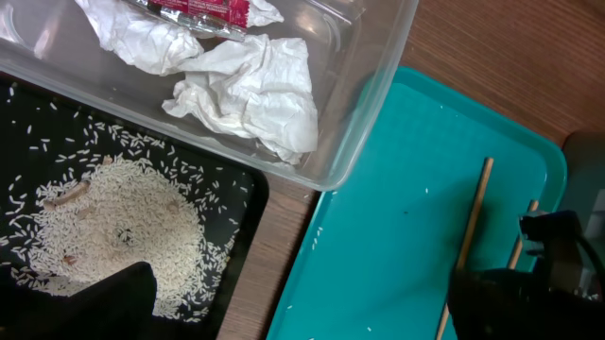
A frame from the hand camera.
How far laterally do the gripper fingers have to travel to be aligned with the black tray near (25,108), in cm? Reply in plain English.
The sideways correction needed to align the end effector with the black tray near (25,108) is 23.9 cm to the left.
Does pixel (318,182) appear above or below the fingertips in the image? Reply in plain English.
In the image, pixel (318,182) is above the fingertips.
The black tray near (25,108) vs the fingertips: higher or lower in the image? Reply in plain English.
The black tray near (25,108) is higher in the image.
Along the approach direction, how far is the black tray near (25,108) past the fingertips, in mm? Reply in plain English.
Looking down the gripper's axis, the fingertips are behind the black tray near (25,108) by 188 mm.
